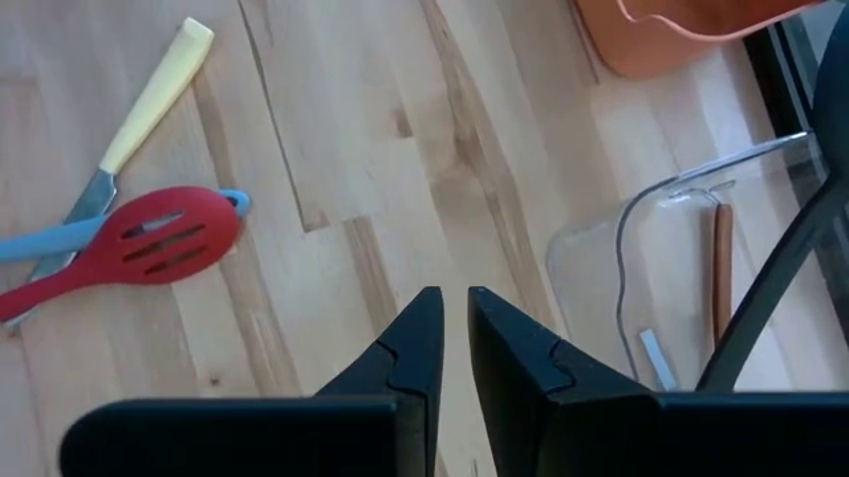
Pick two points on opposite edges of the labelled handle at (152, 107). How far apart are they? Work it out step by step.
Real size: about 11.0 cm
Edge pixels: (112, 174), (203, 25)
Size in pixels = sqrt((203 - 112)^2 + (174 - 25)^2) = 175 px
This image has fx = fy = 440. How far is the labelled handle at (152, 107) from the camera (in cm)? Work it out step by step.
Depth = focal length * real size / size in pixels = 440 * 11.0 / 175 = 27.7 cm
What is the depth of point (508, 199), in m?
0.30
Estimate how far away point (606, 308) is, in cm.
30.2
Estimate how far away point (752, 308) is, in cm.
24.9
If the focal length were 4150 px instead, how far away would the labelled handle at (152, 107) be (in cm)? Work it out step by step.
Depth = focal length * real size / size in pixels = 4150 * 11.0 / 175 = 260.9 cm
